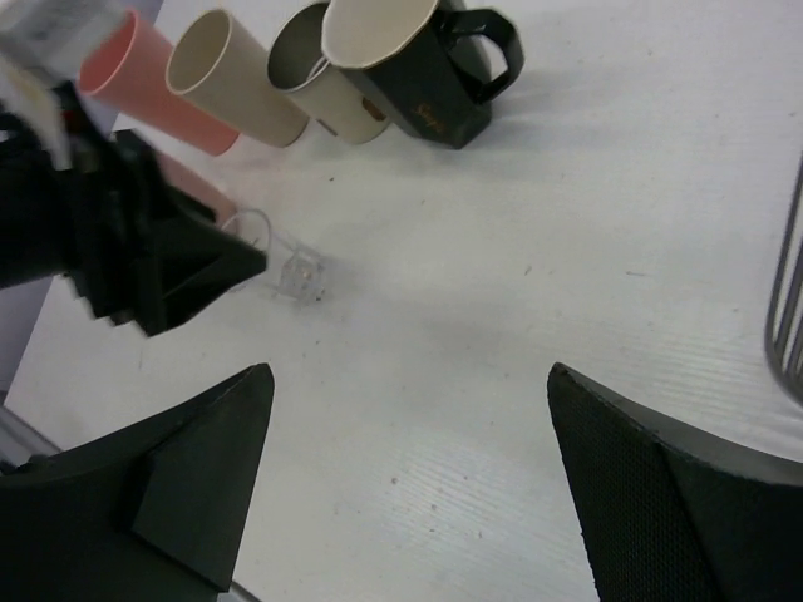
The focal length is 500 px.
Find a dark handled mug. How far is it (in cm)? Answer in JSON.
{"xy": [410, 53], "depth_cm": 26.3}
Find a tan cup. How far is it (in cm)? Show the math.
Pixel: (216, 68)
Edge pixels: (212, 114), (267, 59)
Size in pixels = √((267 − 212)² + (114 − 59)²) = 78 px
Actual size ≈ 6.3 cm
Distance = focal length × actual size ÷ size in pixels = 500 × 6.3 ÷ 78 = 40.4 cm
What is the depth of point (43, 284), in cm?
66.8
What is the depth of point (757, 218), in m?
0.252
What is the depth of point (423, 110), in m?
0.308
